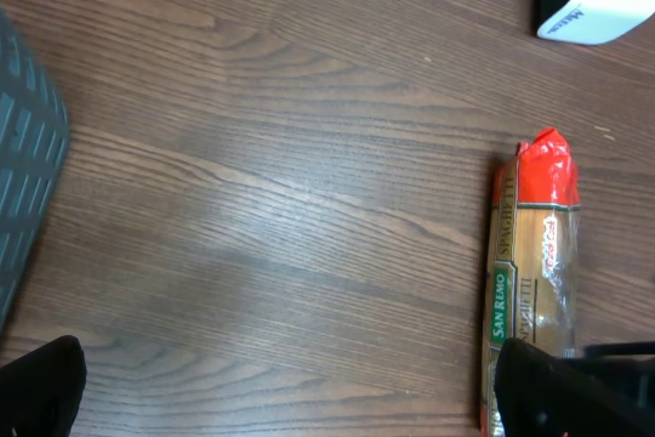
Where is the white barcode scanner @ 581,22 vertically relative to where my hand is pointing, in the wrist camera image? up 7.7 cm
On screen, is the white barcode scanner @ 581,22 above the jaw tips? yes
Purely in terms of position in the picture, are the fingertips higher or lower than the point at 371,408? higher
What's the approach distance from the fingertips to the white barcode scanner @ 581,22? about 34.2 cm
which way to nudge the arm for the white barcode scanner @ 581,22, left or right right
